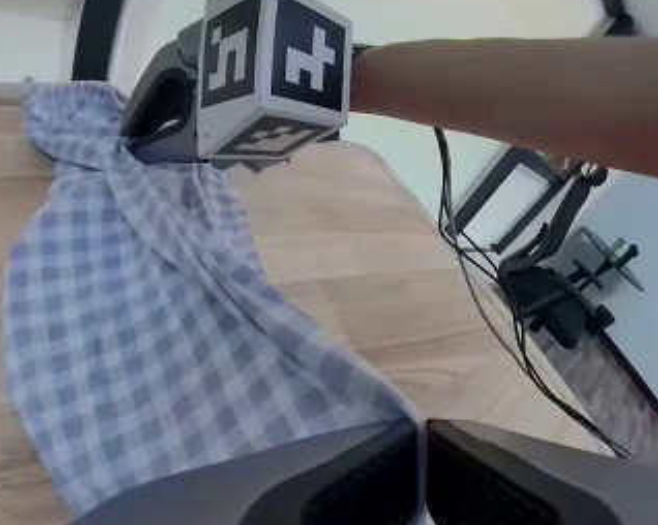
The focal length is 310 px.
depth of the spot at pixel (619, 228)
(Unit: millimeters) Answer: It's roughly 2064 mm from the lens.
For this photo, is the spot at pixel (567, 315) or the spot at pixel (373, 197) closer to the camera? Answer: The nearer one is the spot at pixel (373, 197).
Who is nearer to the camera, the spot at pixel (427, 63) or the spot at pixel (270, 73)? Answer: It's the spot at pixel (270, 73).
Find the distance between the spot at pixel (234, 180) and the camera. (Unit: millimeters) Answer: 398 mm, roughly.
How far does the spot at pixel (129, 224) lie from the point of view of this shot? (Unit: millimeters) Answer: Its depth is about 268 mm.
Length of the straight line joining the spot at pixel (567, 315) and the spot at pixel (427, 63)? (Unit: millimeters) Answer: The distance is about 1540 mm.
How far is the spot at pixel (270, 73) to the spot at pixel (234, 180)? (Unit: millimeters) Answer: It comes to 278 mm.
